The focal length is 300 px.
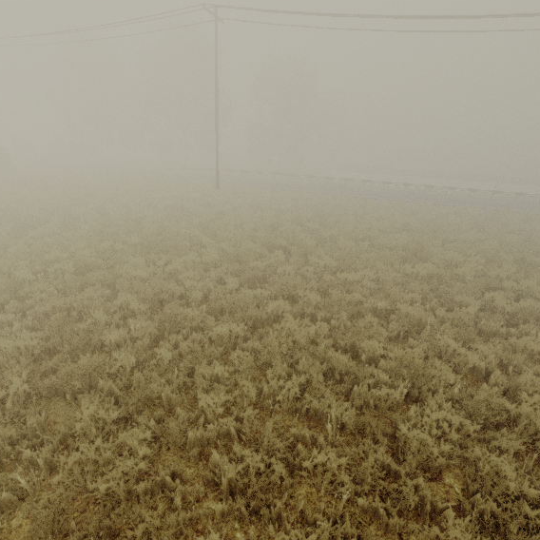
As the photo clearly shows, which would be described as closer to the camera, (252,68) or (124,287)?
(124,287)

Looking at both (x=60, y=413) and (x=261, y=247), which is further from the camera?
(x=261, y=247)

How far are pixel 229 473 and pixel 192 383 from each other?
1.71 metres

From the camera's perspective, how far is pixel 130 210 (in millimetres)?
16812

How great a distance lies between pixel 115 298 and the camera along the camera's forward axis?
814 cm

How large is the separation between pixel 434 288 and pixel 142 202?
1583 cm

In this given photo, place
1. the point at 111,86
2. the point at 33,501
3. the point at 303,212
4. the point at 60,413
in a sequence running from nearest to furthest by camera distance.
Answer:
the point at 33,501, the point at 60,413, the point at 303,212, the point at 111,86

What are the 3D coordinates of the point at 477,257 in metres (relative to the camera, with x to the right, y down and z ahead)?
(7.77, -0.49, 11.66)

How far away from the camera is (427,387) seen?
17.2ft

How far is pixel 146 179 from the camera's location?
27234 mm

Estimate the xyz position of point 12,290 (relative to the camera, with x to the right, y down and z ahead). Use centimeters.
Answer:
(-630, 49, 725)

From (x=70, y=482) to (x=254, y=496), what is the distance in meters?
2.37

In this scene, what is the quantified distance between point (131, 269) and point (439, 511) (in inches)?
344

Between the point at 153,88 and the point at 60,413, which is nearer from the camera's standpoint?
the point at 60,413

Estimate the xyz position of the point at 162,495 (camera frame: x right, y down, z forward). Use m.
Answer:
(-1.34, 2.79, 3.76)

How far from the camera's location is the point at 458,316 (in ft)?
24.8

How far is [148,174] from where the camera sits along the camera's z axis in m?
32.6

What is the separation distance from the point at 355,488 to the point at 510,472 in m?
1.98

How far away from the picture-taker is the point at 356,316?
748 centimetres

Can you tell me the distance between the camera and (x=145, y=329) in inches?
249

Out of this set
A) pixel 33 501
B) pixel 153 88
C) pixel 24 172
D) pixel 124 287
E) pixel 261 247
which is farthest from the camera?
pixel 153 88
